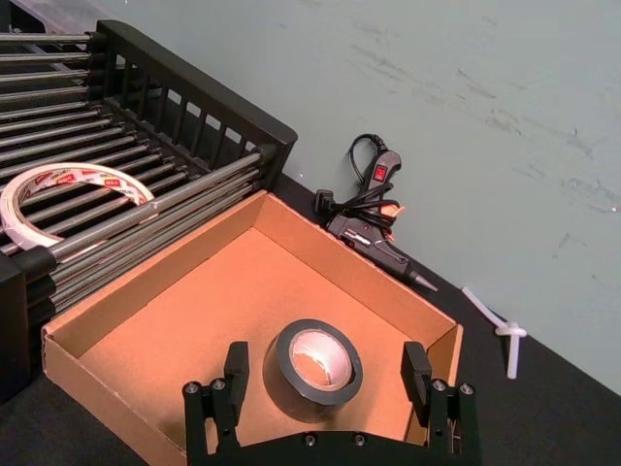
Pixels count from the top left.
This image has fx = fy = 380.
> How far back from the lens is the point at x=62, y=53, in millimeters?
325 mm.
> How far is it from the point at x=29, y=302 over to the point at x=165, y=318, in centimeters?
9.4 cm.
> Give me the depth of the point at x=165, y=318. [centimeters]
24.5 cm.
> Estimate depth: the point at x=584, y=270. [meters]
0.352 m.
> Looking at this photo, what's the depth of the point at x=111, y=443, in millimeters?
186 mm.
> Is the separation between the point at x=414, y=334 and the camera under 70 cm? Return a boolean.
True
